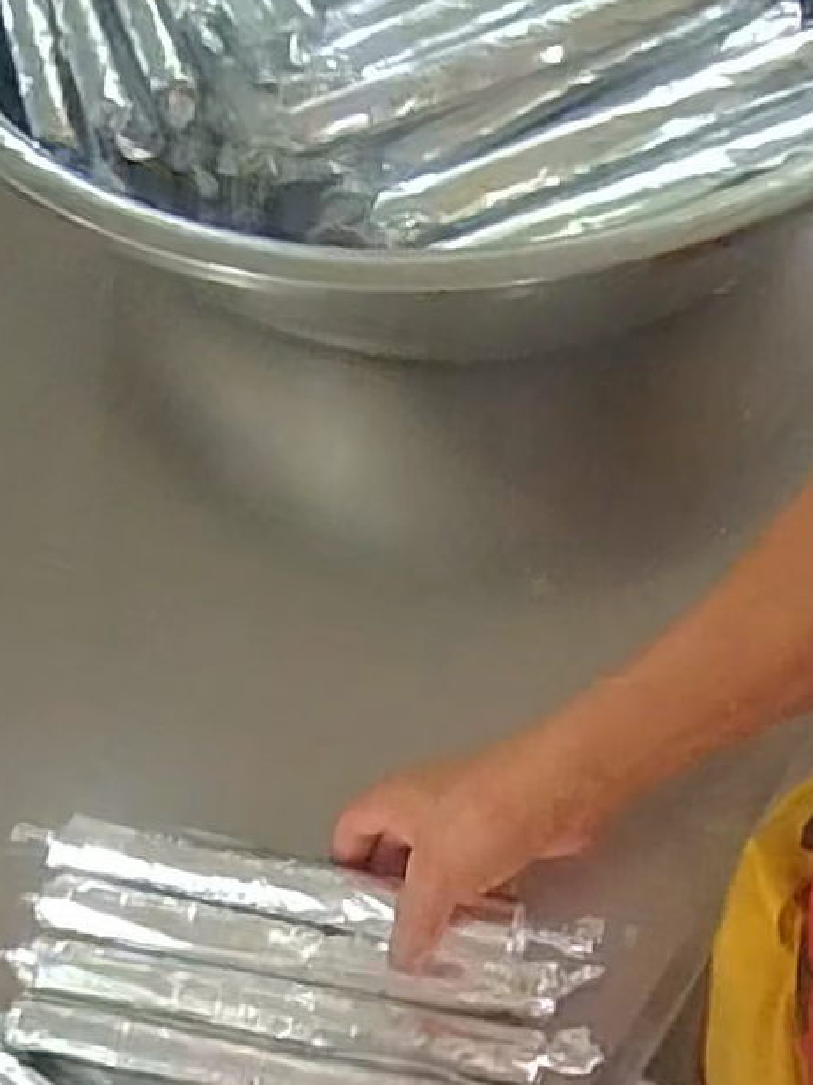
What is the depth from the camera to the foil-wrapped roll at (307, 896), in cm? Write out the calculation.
Edge pixels: (11, 830), (600, 952)
Actual span across the view ≈ 29.7 cm
Apparent span = √((600 - 11)² + (952 - 830)²) = 602 px
Focal length ≈ 1130 px
Distance = focal length × actual span / apparent span = 1130 × 29.7 / 602 = 55.7 cm
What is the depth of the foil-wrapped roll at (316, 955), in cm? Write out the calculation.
Edge pixels: (29, 904), (571, 996)
Actual span across the view ≈ 26.9 cm
Apparent span = √((571 - 29)² + (996 - 904)²) = 550 px
Distance = focal length × actual span / apparent span = 1130 × 26.9 / 550 = 55.3 cm
